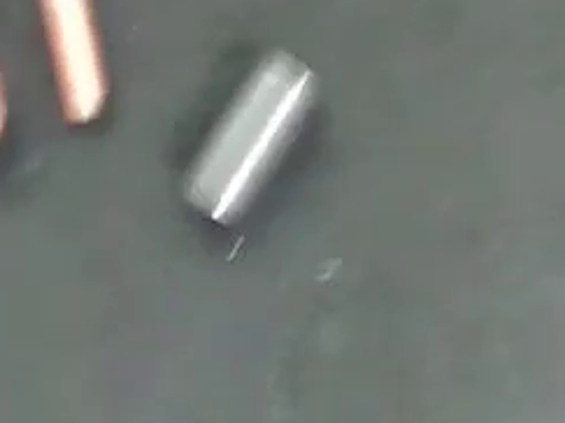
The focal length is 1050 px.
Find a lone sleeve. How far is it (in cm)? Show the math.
Position in the image: (247, 131)
Opposite edges: (218, 120), (288, 157)
Size in pixels = sqrt((288 - 218)^2 + (157 - 120)^2) = 79 px
Actual size: about 1.8 cm
Depth = focal length * actual size / size in pixels = 1050 * 1.8 / 79 = 23.9 cm
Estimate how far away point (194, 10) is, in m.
0.24
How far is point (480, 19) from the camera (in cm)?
24.0
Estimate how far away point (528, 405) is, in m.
0.25
